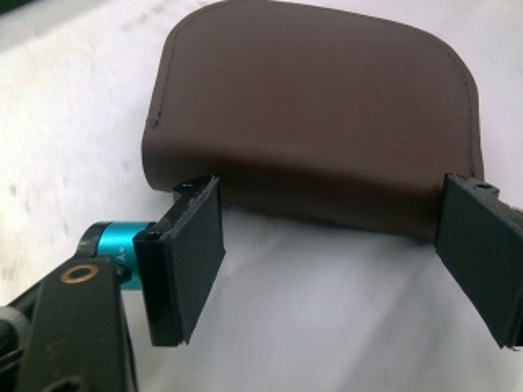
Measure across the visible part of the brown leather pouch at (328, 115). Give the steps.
True span ≈ 9.5 cm
Endpoints: (156, 84), (479, 143)
Span in pixels = √((479 - 156)² + (143 - 84)²) = 328 px
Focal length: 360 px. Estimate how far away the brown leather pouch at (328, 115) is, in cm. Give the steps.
Depth = focal length · true span / span in pixels = 360 · 9.5 / 328 = 10.4 cm
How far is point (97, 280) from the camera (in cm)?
6.1
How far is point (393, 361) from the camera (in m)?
0.101
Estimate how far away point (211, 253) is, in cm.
8.7
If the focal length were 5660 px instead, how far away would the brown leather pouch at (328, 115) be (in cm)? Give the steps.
Depth = focal length · true span / span in pixels = 5660 · 9.5 / 328 = 163.9 cm
